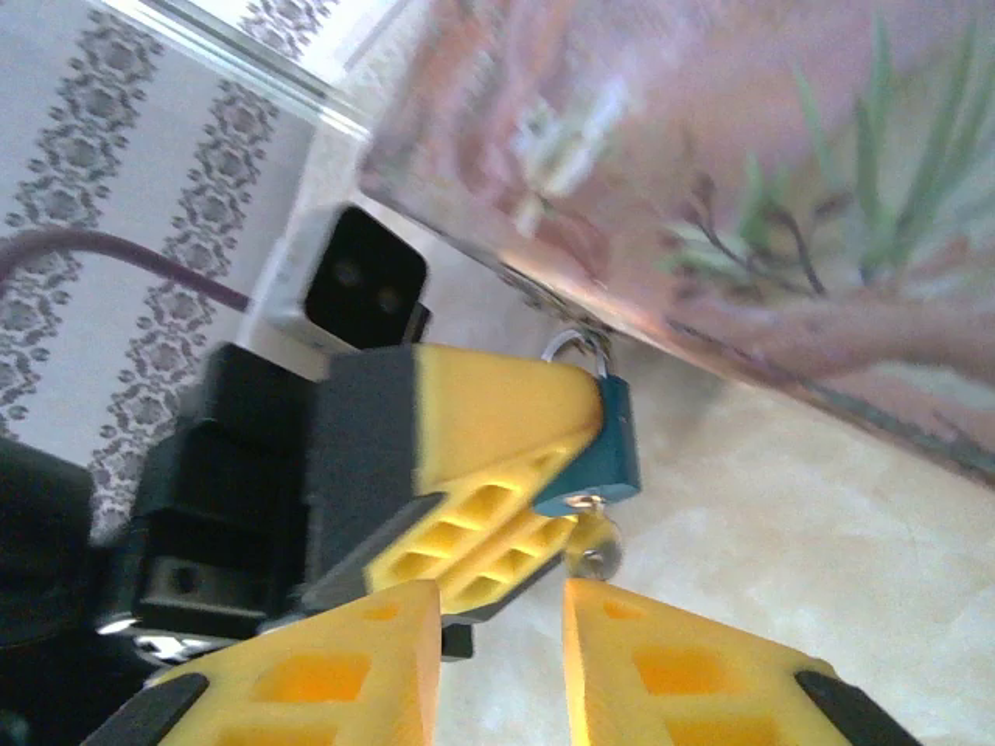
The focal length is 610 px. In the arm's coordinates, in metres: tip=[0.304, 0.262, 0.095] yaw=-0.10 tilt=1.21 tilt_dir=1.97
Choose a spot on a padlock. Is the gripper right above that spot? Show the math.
Padlock: at (605, 451)
Spot straight below the gripper: (795, 643)
Offset right in the image ≈ 0.001 m
Offset up in the image ≈ 0.032 m
Image right, in the arm's axes = (cos(yaw), sin(yaw)) = (cos(-0.10), sin(-0.10)) = (0.995, -0.100)
Image up, in the arm's axes = (-sin(yaw), cos(yaw)) = (0.100, 0.995)
Move = offset right × image right + offset up × image up = 0.001 × (0.995, -0.100) + 0.032 × (0.100, 0.995) = (0.004, 0.032) m
New position = tip + move = (0.304, 0.262) + (0.004, 0.032) = (0.308, 0.294) m
Distance to move = √(0.004² + 0.032²) = 0.032 m
Lined up (within 0.02 m)? 0.032 ≥ 0.02, so no
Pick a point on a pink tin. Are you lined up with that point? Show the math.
Pink tin: at (700, 173)
Spot straight below the gripper: (795, 643)
Offset right in the image ≈ 0.047 m (as if seen from straight overhead; perspective puts the point's pixel left of the landing spot)
Offset up in the image ≈ 0.054 m
Image right, in the arm's axes = (cos(yaw), sin(yaw)) = (cos(-0.10), sin(-0.10)) = (0.995, -0.100)
Image up, in the arm's axes = (-sin(yaw), cos(yaw)) = (0.100, 0.995)
Move = offset right × image right + offset up × image up = 0.047 × (0.995, -0.100) + 0.054 × (0.100, 0.995) = (0.052, 0.049) m
New position = tip + move = (0.304, 0.262) + (0.052, 0.049) = (0.356, 0.311) m
Distance to move = √(0.052² + 0.049²) = 0.071 m
Lined up (within 0.02 m)? 0.071 ≥ 0.02, so no
